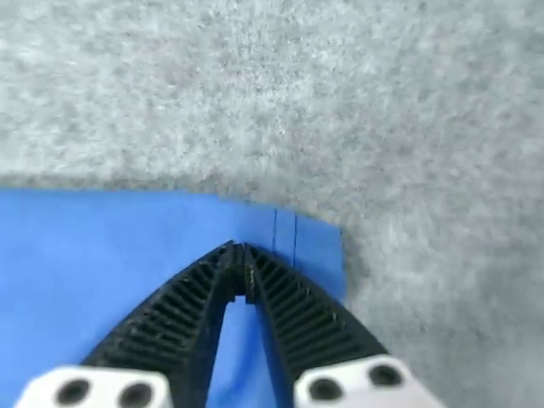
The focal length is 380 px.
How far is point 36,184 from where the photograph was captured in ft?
0.486

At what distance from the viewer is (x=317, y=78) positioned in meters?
0.131

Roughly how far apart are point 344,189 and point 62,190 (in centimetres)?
10.2

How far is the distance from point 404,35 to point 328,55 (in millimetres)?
25

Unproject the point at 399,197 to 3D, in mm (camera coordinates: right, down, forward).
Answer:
(48, 0, 140)

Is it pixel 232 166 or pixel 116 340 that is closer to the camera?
pixel 116 340

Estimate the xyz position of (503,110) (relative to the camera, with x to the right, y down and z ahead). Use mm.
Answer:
(79, -29, 130)

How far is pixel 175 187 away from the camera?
0.471 ft

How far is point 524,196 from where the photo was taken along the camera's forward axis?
0.137 m

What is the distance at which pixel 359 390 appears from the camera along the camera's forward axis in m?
0.073

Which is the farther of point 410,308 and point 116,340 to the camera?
point 410,308

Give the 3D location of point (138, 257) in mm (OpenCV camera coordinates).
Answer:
(-47, 21, 141)

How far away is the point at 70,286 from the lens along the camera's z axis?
14.5 centimetres

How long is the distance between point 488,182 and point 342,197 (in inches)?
2.00

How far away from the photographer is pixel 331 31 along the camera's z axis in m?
0.127

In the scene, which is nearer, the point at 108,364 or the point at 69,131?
the point at 108,364

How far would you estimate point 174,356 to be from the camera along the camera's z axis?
8.4 centimetres

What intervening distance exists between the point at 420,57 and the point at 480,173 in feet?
0.150

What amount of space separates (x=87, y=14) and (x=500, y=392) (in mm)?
213

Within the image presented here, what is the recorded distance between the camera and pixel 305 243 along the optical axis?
0.138m

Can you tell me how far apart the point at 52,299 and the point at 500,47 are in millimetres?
180
